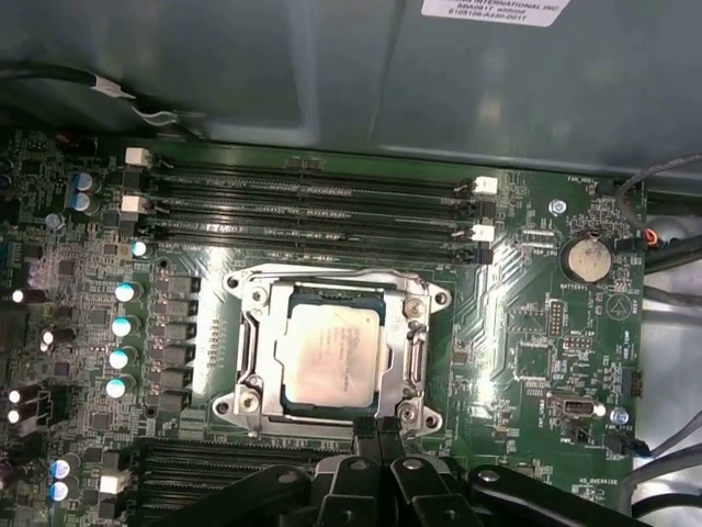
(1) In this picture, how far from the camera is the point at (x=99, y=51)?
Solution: 13 centimeters
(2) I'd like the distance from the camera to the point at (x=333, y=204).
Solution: 20 centimeters
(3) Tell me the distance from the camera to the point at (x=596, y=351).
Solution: 20 centimeters
